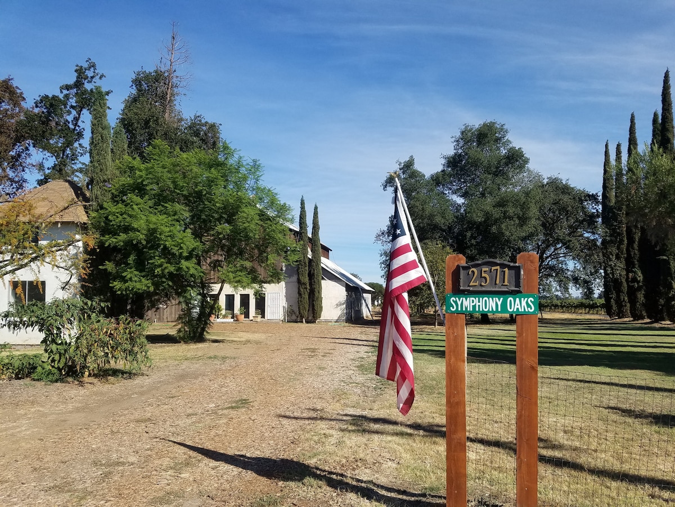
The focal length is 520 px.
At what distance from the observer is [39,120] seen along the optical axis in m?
37.5

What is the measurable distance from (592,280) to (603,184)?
925 cm

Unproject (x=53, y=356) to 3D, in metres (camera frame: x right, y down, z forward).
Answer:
(-6.23, 2.25, 11.46)

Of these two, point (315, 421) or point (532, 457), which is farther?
point (315, 421)

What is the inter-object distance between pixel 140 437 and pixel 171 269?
11715 millimetres

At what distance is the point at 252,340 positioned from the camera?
22969mm

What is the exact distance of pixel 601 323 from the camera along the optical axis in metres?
39.9

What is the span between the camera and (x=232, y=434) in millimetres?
7465

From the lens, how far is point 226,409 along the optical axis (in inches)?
360

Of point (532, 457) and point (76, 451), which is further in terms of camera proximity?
point (76, 451)

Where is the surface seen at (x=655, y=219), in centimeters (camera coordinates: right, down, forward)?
(1275, -137, 2095)

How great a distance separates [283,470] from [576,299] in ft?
236

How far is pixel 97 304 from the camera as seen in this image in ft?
37.6

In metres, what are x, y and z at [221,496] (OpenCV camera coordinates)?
(-1.14, 2.39, 5.16)

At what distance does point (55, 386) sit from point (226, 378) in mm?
3643

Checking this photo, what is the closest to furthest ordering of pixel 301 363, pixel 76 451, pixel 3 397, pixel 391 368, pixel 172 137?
1. pixel 391 368
2. pixel 76 451
3. pixel 3 397
4. pixel 301 363
5. pixel 172 137

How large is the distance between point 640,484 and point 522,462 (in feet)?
6.61

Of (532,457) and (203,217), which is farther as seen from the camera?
(203,217)

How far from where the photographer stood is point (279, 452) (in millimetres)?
6660

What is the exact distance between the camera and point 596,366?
583 inches

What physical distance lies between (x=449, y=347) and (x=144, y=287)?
1576 centimetres

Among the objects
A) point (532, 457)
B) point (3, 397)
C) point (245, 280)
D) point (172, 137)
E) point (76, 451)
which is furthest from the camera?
point (172, 137)

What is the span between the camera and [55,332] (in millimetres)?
10977
